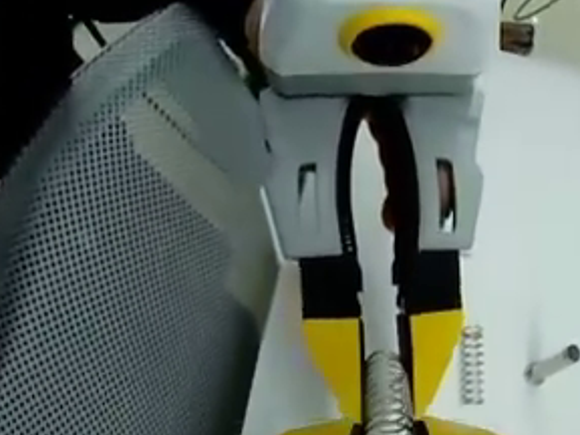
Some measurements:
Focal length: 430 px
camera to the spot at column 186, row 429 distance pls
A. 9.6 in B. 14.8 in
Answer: A
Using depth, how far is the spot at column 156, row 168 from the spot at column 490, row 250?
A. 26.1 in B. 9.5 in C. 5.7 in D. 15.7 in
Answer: B
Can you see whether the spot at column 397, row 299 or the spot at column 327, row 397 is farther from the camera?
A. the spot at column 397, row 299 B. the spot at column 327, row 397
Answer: B
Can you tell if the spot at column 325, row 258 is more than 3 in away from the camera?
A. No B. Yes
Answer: B
